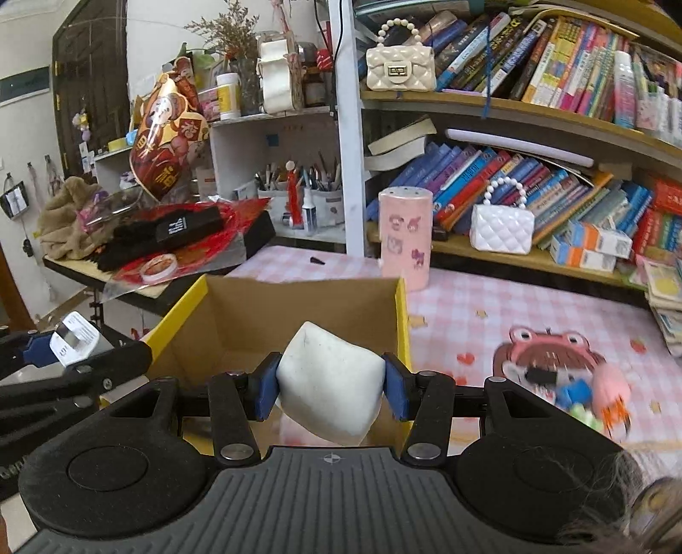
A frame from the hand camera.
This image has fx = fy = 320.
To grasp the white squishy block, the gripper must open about 44 millimetres.
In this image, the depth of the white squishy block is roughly 118 millimetres.
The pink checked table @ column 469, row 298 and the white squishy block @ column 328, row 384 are 434 millimetres apart.
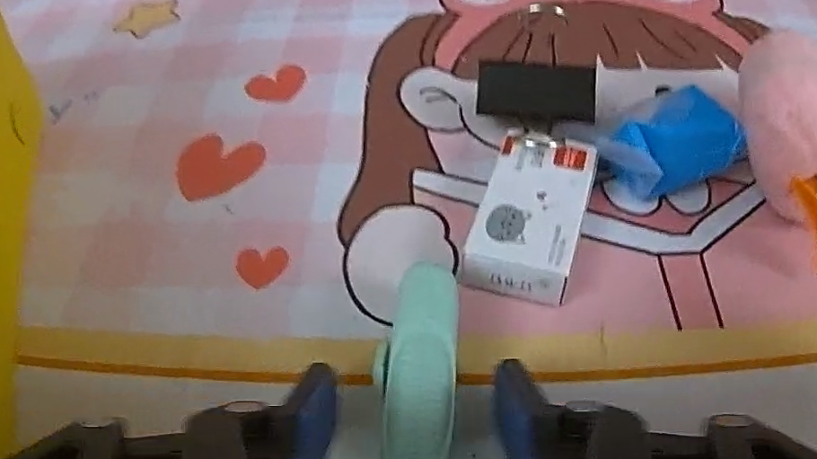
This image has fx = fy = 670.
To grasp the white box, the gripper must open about 30 millimetres.
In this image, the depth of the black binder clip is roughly 217 millimetres.
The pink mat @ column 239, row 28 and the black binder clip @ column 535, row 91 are 146 millimetres apart.
